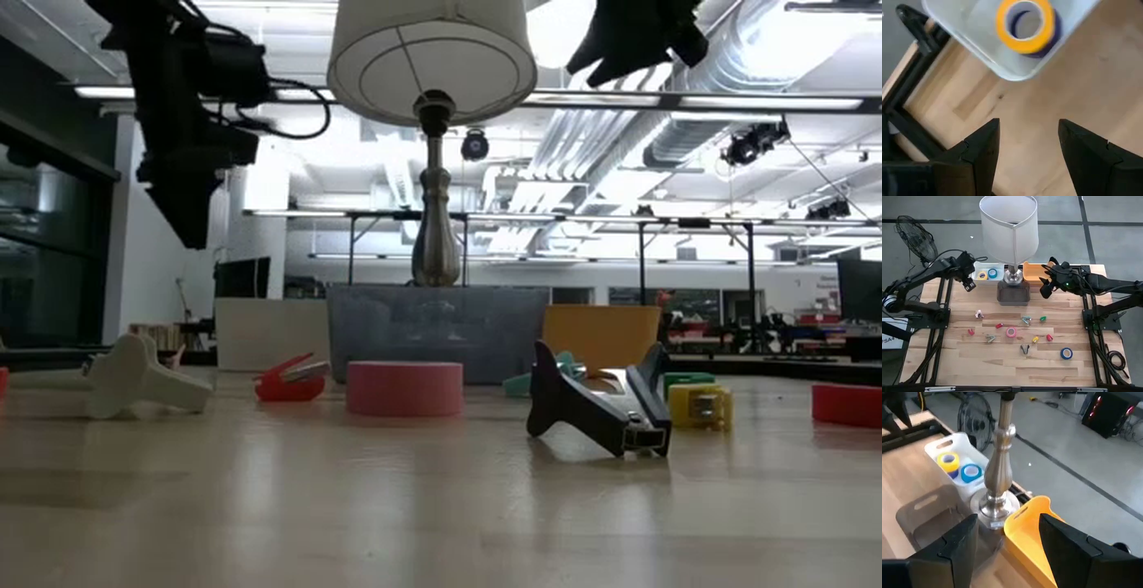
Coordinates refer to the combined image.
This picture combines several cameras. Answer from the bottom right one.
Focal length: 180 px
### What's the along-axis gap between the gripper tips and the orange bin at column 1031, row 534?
26.7 cm

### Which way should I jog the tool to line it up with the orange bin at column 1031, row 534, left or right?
Right

